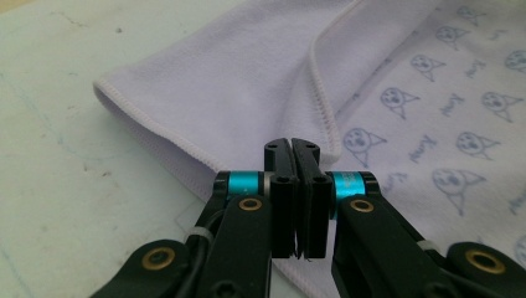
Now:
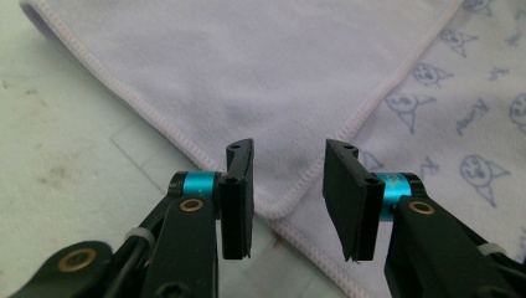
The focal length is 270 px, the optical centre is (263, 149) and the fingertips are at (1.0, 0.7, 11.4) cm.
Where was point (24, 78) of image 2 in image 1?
[100, 161]
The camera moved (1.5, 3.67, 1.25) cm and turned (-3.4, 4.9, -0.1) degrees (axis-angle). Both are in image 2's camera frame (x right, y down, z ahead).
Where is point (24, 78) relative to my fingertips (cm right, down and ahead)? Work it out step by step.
Match in image 1: (100, 161)
Lens distortion: small
Without the rotation = (100, 161) rotated by (3.4, -4.9, 0.1) degrees = (67, 145)
Parallax in y = 145 - 78 = 67 px
Pixels from centre = 145 - 149 = -4 px
Depth = (focal length · move down - pixels from centre · move ahead) / parallax = (270 · 3.67 - (-4) · 1.25) / 67 = (990.9 - (-5)) / 67 = 995.9 / 67 = 14.9 cm
Right of the camera = (x - centre x) · depth / focal length = (24 - 263) · 14.9 / 270 = -13.2 cm
Down from the camera = (y - centre y) · depth / focal length = (78 - 149) · 14.9 / 270 = -3.9 cm
From the fingertips = (right, down, depth) - fingertips = (-13.2, -3.9, 14.9) - (1.0, 0.7, 11.4) = (-14.2, -4.6, 3.5) cm
Would the fingertips close on that exact spot? no
